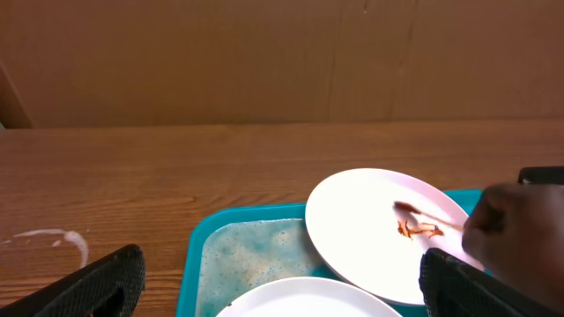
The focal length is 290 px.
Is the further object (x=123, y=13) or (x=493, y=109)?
(x=493, y=109)

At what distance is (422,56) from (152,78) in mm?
544

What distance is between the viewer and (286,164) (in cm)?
48.0

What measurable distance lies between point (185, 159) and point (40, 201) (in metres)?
0.201

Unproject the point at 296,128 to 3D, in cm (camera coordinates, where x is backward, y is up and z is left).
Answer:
(-60.6, 6.6, -2.7)

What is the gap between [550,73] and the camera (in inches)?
24.33

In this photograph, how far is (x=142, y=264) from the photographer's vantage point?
9.5 centimetres

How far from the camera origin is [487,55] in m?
0.584

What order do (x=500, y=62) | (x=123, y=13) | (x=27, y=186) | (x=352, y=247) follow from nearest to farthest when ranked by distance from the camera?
(x=352, y=247), (x=27, y=186), (x=123, y=13), (x=500, y=62)

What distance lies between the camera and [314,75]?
1.905 feet

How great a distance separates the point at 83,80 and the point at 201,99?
231mm

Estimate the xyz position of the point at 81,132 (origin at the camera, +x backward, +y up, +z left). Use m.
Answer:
(-0.573, 0.054, 0.409)

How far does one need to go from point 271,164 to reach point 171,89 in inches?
10.93

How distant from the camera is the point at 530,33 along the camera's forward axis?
1.861 feet

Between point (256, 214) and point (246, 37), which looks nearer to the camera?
point (256, 214)

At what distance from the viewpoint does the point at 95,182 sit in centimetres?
42.5

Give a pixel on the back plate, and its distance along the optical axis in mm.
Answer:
(366, 224), 341 mm

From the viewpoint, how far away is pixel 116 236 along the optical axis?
0.332 meters
